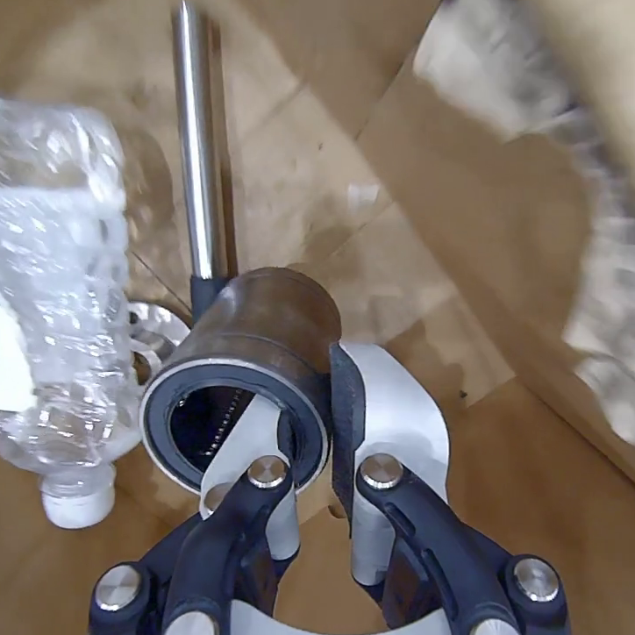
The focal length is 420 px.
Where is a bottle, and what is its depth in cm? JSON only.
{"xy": [26, 182], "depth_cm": 13.6}
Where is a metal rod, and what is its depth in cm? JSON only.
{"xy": [194, 32], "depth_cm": 15.0}
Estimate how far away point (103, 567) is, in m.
0.206
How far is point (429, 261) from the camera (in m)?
0.203
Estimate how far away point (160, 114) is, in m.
0.175
